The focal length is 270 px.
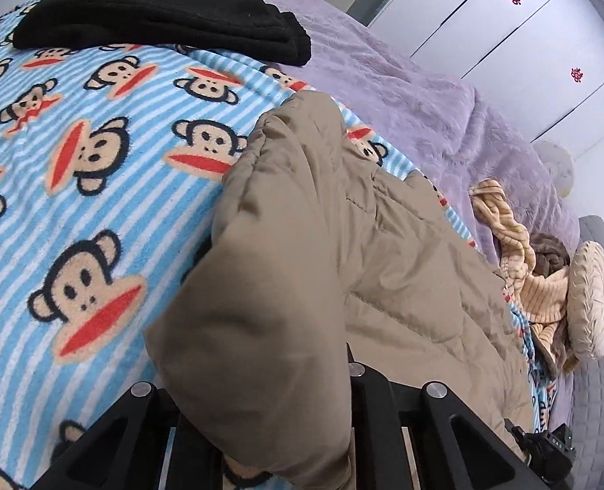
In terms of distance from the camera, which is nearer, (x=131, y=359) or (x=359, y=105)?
(x=131, y=359)

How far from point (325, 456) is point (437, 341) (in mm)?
140

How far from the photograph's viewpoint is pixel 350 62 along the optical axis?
505 millimetres

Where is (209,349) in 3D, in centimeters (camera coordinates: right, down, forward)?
(-2.2, 2.6, 5.9)

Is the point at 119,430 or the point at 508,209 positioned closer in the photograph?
the point at 119,430

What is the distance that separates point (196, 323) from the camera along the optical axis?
62 millimetres

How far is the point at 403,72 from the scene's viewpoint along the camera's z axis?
1.858 ft

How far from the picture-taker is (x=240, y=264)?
64 mm

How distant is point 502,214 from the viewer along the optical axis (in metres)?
0.53

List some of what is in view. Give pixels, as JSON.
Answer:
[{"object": "monkey-print blanket", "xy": [48, 169]}, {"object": "tan padded coat", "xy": [329, 256]}, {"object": "black garment", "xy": [156, 10]}]

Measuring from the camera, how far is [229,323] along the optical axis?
6.1 centimetres

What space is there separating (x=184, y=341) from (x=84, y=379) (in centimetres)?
11.7

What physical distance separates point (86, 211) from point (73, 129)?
0.09 meters

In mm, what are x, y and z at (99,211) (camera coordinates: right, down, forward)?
(-138, -24, 144)

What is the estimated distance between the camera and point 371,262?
0.17m

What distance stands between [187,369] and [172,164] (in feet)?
0.58

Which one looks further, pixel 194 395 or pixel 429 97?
pixel 429 97

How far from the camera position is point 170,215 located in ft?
0.57
